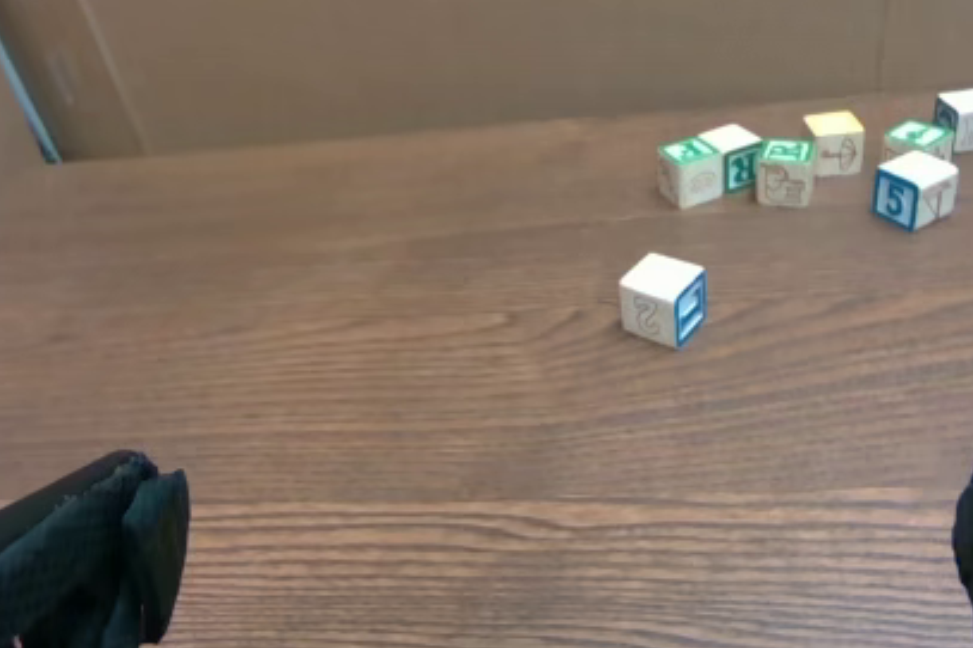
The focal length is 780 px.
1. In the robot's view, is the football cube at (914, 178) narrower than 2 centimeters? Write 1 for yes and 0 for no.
0
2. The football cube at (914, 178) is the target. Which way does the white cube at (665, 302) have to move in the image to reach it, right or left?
right
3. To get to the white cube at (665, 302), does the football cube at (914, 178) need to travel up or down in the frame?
down
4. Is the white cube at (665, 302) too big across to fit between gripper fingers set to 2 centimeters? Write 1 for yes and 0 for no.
1
